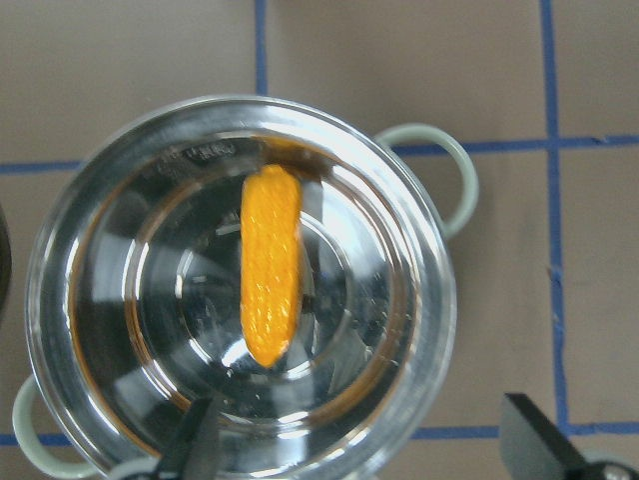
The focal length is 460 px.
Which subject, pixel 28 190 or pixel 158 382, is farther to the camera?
pixel 28 190

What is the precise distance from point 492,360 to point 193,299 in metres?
0.269

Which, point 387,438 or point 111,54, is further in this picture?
point 111,54

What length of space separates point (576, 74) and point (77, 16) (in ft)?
1.522

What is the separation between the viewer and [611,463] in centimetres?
10.3

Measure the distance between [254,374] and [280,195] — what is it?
5.98 inches

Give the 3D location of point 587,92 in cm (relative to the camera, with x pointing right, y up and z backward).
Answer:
(23.7, 13.1, -41.1)

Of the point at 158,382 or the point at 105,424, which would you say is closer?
the point at 105,424

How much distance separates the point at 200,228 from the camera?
0.374 meters

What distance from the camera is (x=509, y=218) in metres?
0.413

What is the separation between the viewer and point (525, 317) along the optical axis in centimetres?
41.5

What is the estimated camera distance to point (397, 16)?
1.392 feet

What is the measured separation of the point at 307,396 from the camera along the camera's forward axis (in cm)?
36.6

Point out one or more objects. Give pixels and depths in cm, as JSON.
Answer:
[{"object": "corn", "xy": [272, 275], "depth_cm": 33.8}, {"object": "pot", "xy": [60, 299], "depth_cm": 30.6}]

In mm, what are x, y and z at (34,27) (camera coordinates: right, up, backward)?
(-273, 202, -439)

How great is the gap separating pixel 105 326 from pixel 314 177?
186 millimetres

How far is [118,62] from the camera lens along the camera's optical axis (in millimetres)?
439

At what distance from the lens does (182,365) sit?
0.372 metres
